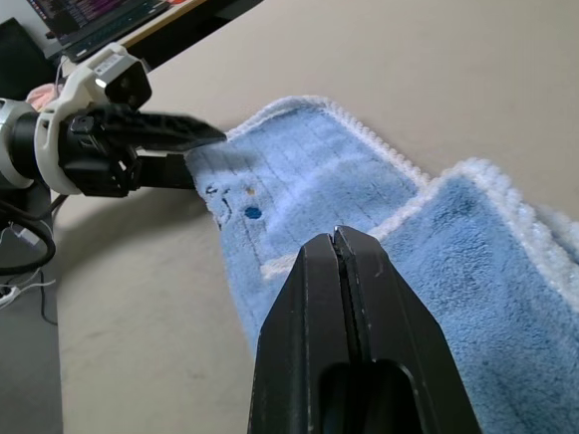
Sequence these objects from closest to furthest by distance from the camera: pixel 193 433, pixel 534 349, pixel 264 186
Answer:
pixel 534 349 < pixel 193 433 < pixel 264 186

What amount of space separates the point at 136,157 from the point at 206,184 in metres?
0.060

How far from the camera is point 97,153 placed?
0.830 feet

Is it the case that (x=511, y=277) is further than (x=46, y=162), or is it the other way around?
(x=46, y=162)

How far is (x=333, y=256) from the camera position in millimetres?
79

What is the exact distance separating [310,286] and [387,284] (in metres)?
0.014

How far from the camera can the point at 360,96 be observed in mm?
289

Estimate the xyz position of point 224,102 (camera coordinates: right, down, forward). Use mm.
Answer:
(-63, -112, 382)

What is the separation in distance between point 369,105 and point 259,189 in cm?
10.4

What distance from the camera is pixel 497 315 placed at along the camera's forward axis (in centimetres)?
12.2

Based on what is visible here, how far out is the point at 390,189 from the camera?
0.665 ft

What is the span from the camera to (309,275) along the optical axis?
72mm

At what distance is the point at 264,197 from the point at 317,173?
34 millimetres

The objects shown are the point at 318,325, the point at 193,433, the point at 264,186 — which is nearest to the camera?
the point at 318,325

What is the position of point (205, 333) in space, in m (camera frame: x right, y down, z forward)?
(-0.041, 0.057, 0.193)

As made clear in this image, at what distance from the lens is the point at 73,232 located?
31.9 centimetres

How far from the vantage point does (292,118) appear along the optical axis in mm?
285

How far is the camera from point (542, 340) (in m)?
0.109

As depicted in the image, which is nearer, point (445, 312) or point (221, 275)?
point (445, 312)

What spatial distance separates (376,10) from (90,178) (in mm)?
317

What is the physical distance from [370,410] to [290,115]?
0.251 m

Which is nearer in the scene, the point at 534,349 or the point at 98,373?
the point at 534,349

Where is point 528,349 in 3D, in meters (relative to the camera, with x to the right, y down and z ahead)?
(0.069, 0.038, 0.111)
